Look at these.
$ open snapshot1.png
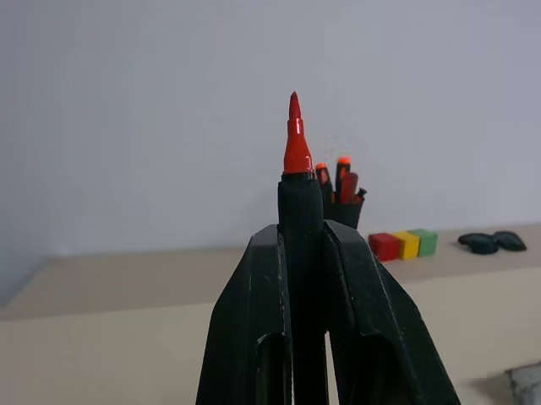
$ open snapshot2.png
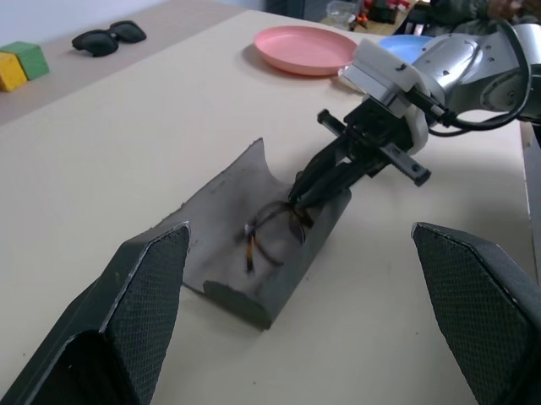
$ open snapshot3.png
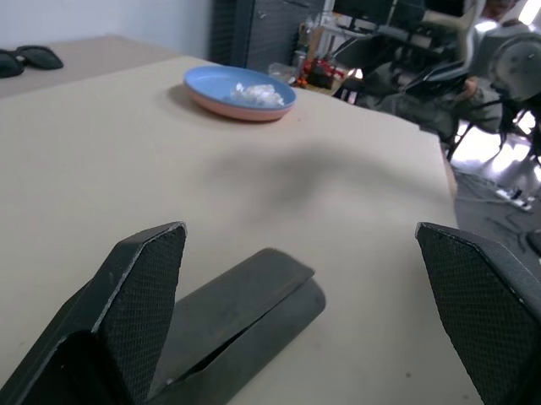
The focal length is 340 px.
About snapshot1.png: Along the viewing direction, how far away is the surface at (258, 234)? 90 mm
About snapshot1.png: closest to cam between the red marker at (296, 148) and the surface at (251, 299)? The surface at (251, 299)
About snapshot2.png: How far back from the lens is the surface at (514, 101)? 275 mm
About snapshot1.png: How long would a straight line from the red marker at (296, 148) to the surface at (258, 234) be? 27 mm
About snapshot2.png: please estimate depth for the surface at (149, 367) 70 mm
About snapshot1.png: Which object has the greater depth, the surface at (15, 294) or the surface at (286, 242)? The surface at (15, 294)
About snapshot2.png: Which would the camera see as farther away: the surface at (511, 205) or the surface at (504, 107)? The surface at (511, 205)
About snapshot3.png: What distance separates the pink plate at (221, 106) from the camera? 490 mm
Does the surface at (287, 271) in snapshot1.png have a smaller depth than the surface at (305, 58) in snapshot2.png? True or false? True
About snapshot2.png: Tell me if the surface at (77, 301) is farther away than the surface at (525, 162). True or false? False
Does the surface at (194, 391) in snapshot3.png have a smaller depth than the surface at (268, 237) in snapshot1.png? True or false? False
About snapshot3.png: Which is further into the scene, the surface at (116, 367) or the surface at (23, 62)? The surface at (23, 62)
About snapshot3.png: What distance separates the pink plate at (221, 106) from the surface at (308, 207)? 234 mm
